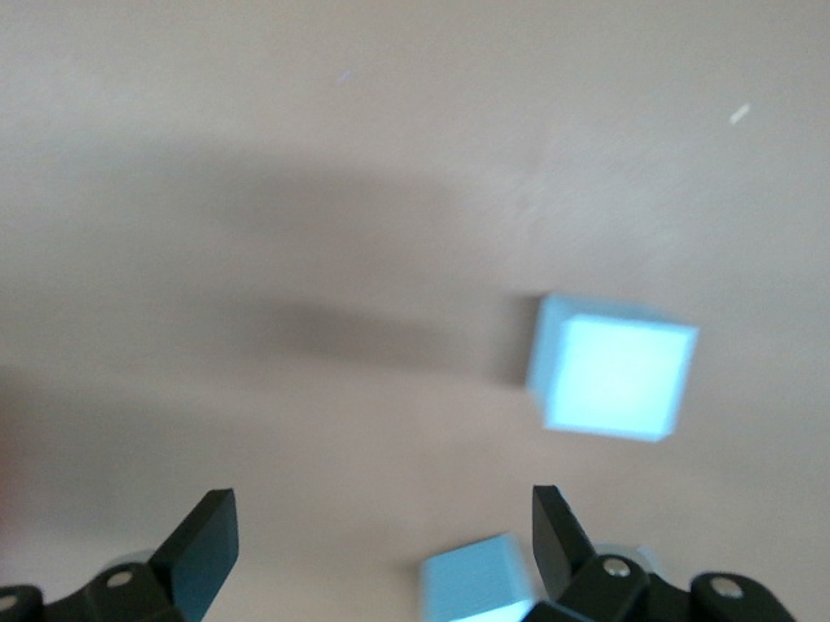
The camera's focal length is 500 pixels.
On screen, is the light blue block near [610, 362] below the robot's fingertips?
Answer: No.
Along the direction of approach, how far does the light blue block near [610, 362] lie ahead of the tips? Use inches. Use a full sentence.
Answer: Only counting the approach direction, the light blue block near [610, 362] is forward of the fingertip plane by 3.7 in.
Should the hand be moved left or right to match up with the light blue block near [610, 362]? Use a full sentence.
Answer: Relative to the gripper, the light blue block near [610, 362] is on the right.
